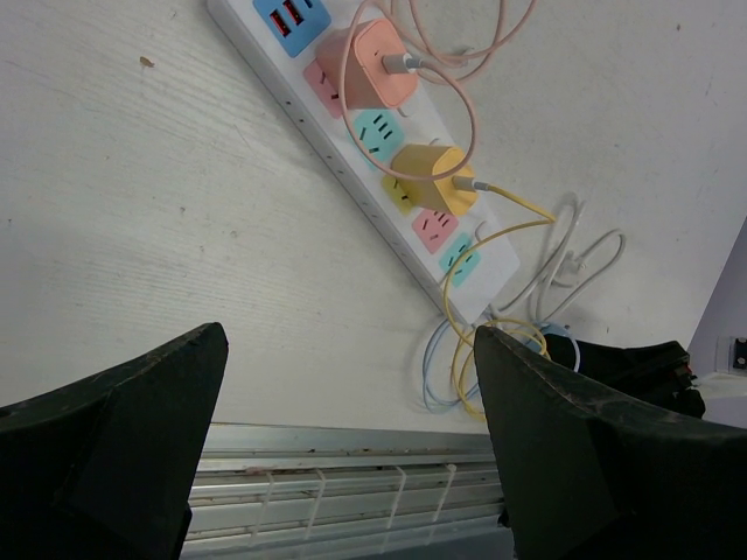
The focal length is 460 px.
### If tape were laid horizontally from the left edge of the picture, which would it reach only using more tape, the yellow plug located at (421, 160) or the power strip located at (276, 34)?
the yellow plug

### Which direction, right or left from the camera's perspective, does the power strip located at (276, 34) travel if someone pushes it directly away from the yellow plug located at (421, 160)?
left

